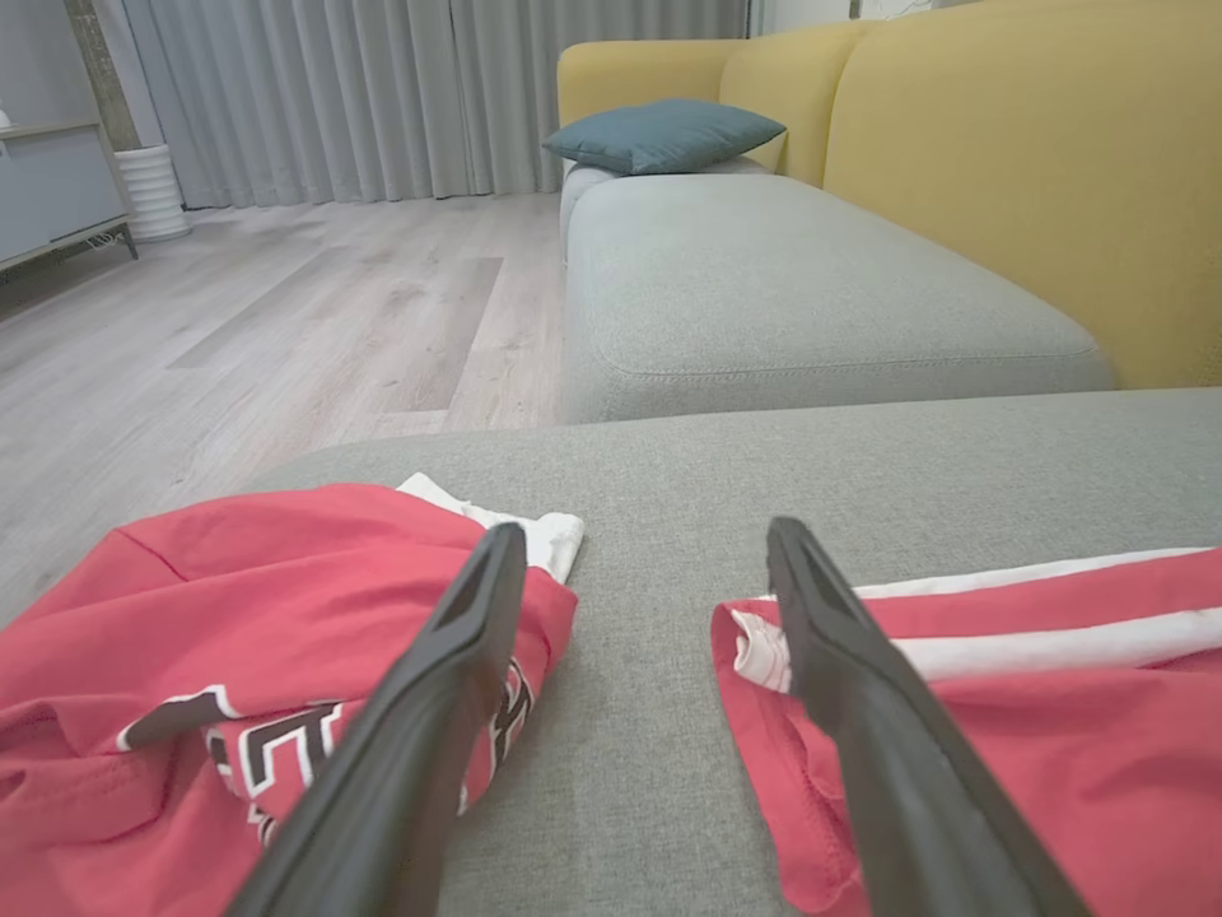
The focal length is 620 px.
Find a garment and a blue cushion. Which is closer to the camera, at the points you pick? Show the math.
Garment: at (1211, 734), depth ≈ 16.3 cm
Blue cushion: at (674, 135), depth ≈ 150.3 cm
Depths: 16.3 < 150.3
Closer: garment
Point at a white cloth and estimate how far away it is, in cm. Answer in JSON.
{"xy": [555, 533], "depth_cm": 28.6}
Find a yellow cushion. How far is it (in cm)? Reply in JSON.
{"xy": [1178, 157], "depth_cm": 58.1}
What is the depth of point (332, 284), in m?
2.005
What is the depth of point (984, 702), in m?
0.194
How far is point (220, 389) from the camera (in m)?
1.362
